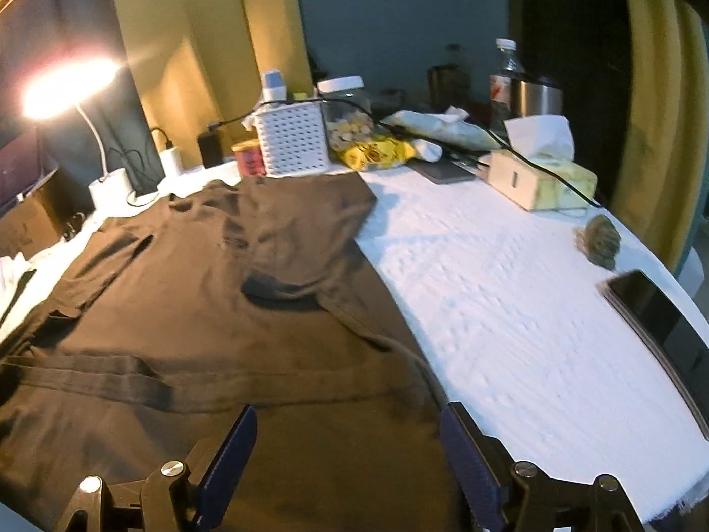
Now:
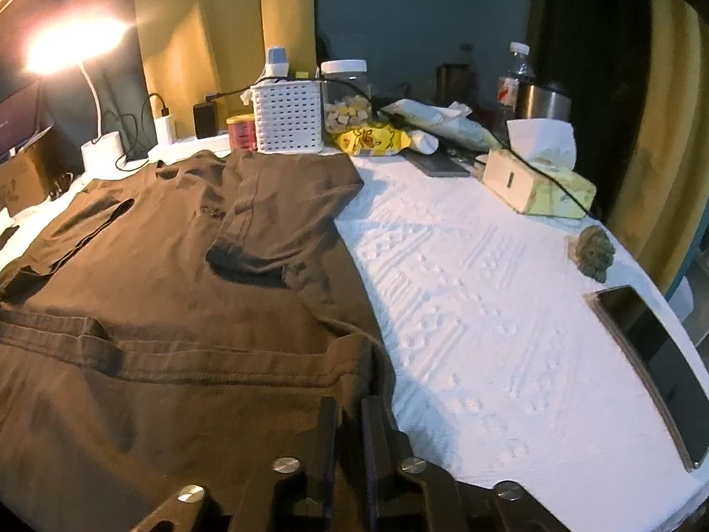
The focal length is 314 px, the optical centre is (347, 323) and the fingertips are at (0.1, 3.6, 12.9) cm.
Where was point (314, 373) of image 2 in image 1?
[364, 388]
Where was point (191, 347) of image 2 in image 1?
[238, 375]
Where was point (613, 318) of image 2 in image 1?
[625, 304]
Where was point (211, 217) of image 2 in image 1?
[235, 248]
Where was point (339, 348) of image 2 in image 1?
[385, 362]
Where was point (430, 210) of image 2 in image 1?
[443, 219]
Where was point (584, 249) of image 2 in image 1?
[592, 239]
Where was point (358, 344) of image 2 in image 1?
[402, 357]
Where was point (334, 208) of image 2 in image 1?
[353, 227]
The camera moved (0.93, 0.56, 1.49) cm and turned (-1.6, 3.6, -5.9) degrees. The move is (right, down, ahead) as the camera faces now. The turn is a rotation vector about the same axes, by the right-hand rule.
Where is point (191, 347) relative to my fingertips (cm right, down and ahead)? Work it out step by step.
In image 1: (238, 375)
Lens distortion: too large to triangulate
Estimated depth ≈ 15.8 cm
Right of the camera ≈ -8.6 cm
Down from the camera ≈ 1.3 cm
Offset = (right, down, depth) - fingertips = (-8.6, 1.3, 15.8) - (0.1, 3.6, 12.9) = (-8.7, -2.3, 2.9) cm
Between the fingers? no
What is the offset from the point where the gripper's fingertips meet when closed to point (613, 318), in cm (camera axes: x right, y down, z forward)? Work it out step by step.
In image 1: (625, 304)
Lens distortion: too large to triangulate
Estimated depth ≈ 16.8 cm
Right of the camera ≈ 19.6 cm
Down from the camera ≈ -0.3 cm
Offset = (right, down, depth) - fingertips = (19.6, -0.3, 16.8) - (0.1, 3.6, 12.9) = (19.5, -3.9, 3.9) cm
Between the fingers? no
